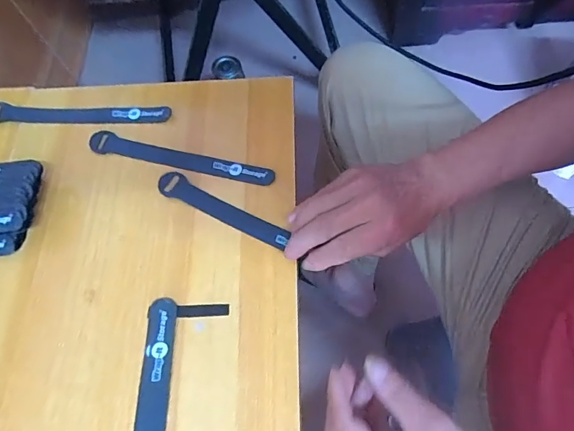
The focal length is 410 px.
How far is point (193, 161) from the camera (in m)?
0.42
